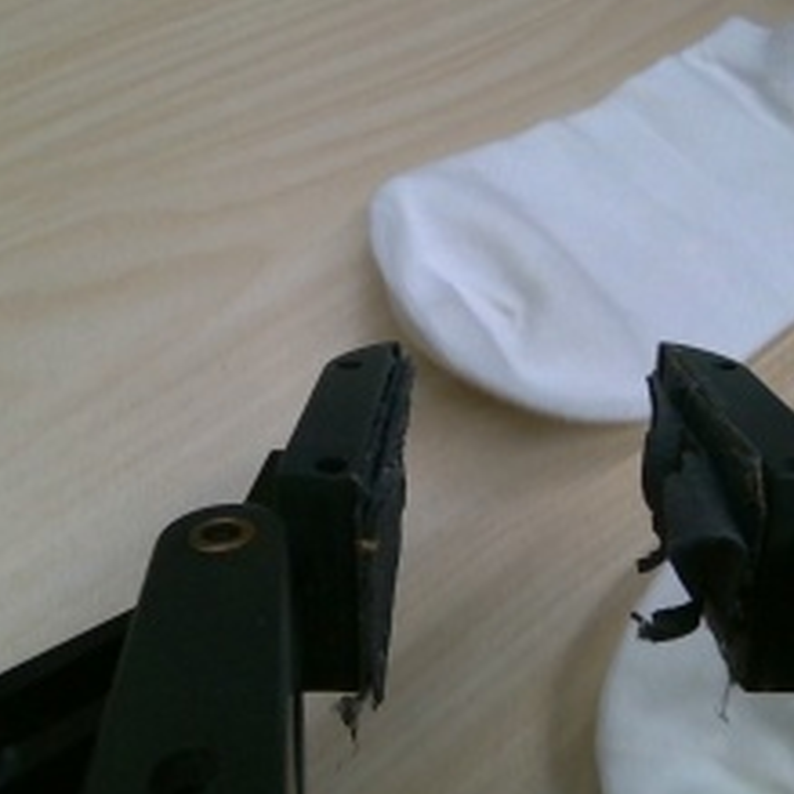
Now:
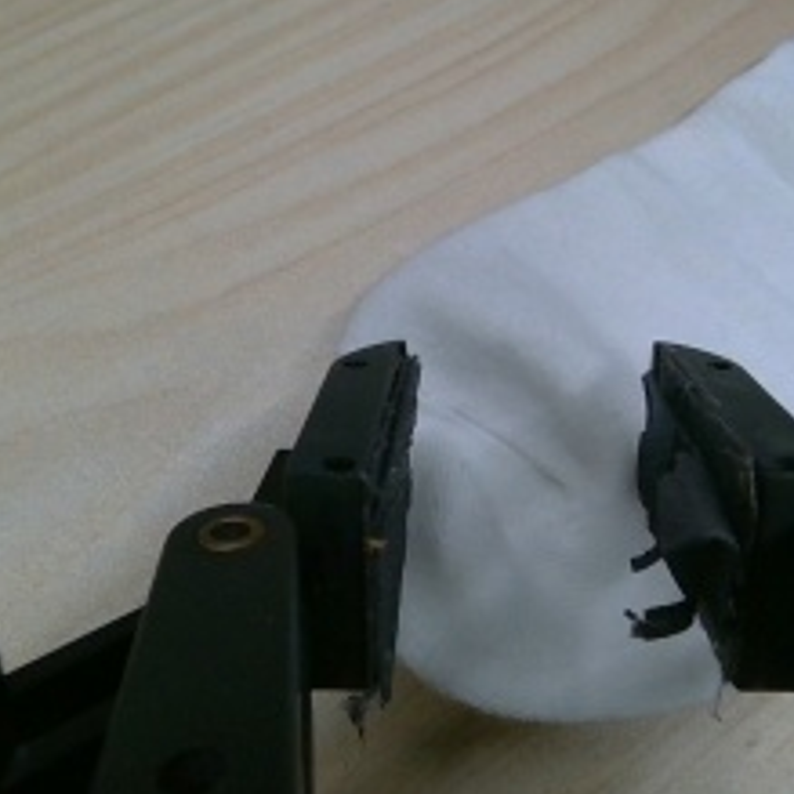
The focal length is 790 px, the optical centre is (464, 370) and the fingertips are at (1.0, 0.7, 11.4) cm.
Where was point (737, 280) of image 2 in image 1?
[633, 198]
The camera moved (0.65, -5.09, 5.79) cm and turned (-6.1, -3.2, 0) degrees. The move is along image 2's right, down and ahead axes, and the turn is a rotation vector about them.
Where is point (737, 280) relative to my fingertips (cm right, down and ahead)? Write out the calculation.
Same point in image 1: (633, 198)
Lens distortion: small
Without the rotation = (633, 198) rotated by (6.1, 3.2, 0) degrees = (686, 104)
Parallax in y = 104 - 280 = -176 px
Pixels from centre = 104 - 370 = -266 px
Depth = (focal length * move down - pixels from centre * move ahead) / parallax = (790 * (-5.09) - (-266) * 5.79) / (-176) = (-4021.1 - (-1540.14)) / (-176) = -2480.96 / (-176) = 14.1 cm
Right of the camera = (x - centre x) * depth / focal length = (737 - 464) * 14.1 / 790 = 4.9 cm
Down from the camera = (y - centre y) * depth / focal length = (280 - 370) * 14.1 / 790 = -1.6 cm
From the fingertips = (right, down, depth) - fingertips = (4.9, -1.6, 14.1) - (1.0, 0.7, 11.4) = (3.9, -2.3, 2.7) cm
Between the fingers? no
